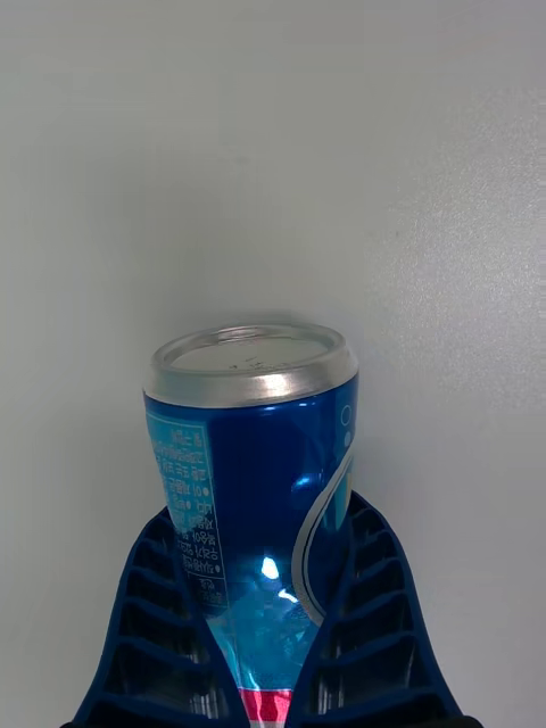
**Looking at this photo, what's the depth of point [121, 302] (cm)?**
15.4 centimeters

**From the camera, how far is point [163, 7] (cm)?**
12.7 centimeters

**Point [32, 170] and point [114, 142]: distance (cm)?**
3.3 centimeters

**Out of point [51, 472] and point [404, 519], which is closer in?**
Point [404, 519]

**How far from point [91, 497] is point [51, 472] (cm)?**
1.9 centimeters

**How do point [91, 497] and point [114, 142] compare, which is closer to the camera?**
Point [114, 142]

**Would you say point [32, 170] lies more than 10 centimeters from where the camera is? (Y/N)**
Y

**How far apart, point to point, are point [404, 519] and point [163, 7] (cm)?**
17.1 centimeters

